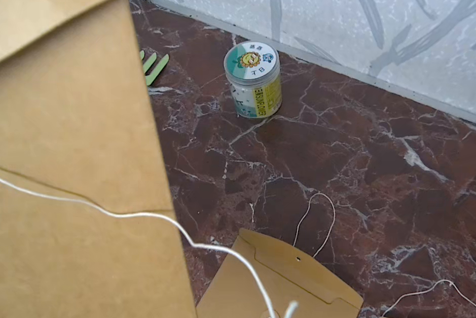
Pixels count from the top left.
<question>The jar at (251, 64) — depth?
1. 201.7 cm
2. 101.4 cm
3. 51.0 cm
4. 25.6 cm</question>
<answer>3</answer>
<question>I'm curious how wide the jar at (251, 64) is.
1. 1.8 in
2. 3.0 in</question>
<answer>2</answer>
